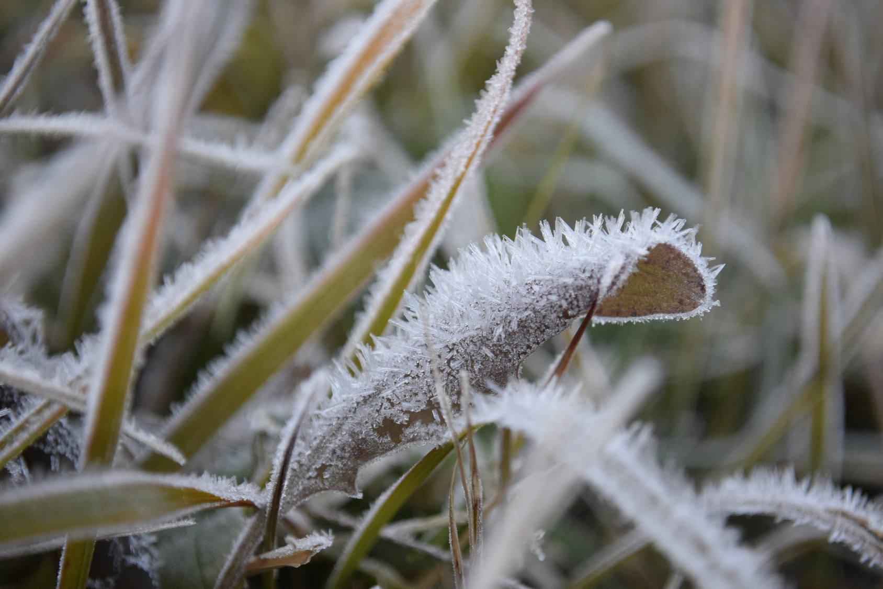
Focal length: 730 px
Query: How wide does the hand have to open to take the curved grass blade at (316, 300) in cm? Return JSON.
Result: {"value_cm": 0.5}
Query: Give me the depth of the thin grass stalk at (446, 417). (Unit: cm) Return JSON.
Result: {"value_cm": 6.9}
Query: what is distance between the frozen leaf at (291, 553) and the thin grass stalk at (446, 417)
(Unit: cm) Return JSON.
Result: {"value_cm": 2.2}
